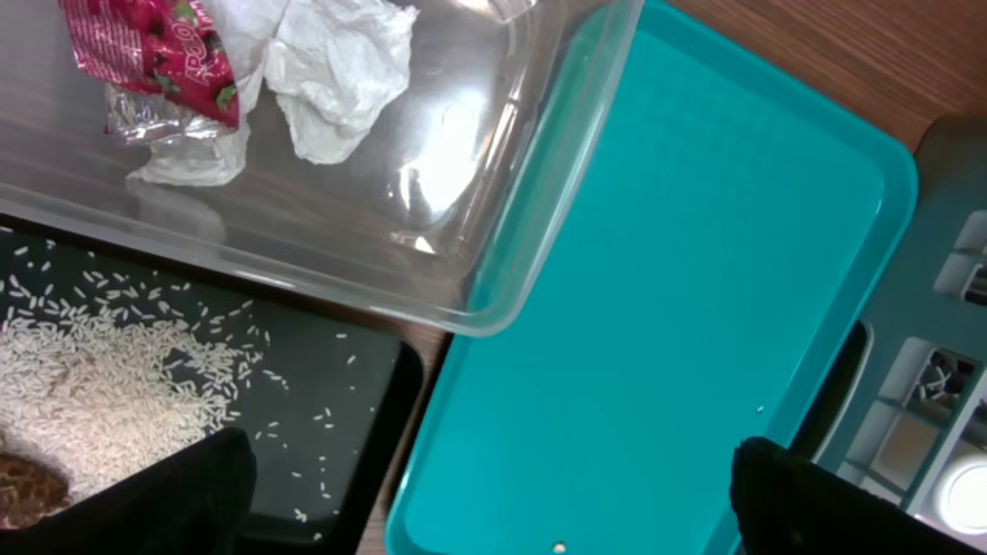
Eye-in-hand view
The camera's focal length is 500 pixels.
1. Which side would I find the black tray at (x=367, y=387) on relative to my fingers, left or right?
Left.
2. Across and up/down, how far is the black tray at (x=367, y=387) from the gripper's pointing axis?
Left: 81 millimetres / down: 131 millimetres.
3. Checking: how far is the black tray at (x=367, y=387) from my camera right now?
319 millimetres.
